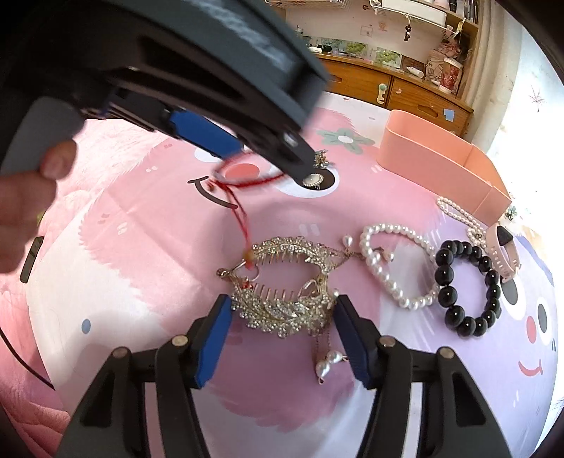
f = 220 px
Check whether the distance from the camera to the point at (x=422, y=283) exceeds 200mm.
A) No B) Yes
A)
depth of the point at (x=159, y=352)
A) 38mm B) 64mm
B)
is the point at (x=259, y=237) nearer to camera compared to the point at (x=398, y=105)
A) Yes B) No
A)
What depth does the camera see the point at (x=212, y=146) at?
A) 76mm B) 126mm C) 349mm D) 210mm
B)
